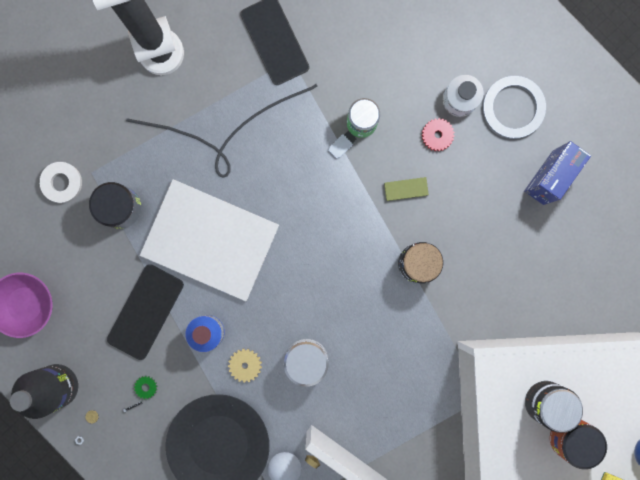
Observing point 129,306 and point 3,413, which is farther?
point 3,413

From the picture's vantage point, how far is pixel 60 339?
2456mm

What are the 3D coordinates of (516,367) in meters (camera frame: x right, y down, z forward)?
(0.303, 0.197, 2.196)

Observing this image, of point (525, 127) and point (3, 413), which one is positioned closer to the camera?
point (525, 127)

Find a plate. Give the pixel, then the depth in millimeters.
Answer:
[217,440], 2447 millimeters

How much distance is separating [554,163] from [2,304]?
0.97m

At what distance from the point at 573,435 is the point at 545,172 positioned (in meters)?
0.47

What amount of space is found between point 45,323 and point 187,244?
0.28 meters

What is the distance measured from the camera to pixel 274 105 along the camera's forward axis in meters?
2.46

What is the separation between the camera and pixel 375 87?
2.47 m

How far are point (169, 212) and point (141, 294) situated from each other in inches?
5.89

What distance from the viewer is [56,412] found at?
2453 millimetres

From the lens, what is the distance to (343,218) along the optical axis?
2461 millimetres

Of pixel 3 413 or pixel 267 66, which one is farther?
pixel 3 413

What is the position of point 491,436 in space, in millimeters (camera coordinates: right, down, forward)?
(264, 303, 2193)

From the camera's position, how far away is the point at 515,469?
219.2 centimetres

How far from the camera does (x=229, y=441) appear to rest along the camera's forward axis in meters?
2.45

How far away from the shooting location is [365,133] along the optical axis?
2391mm

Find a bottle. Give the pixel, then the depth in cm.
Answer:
(44, 391), 223.5 cm
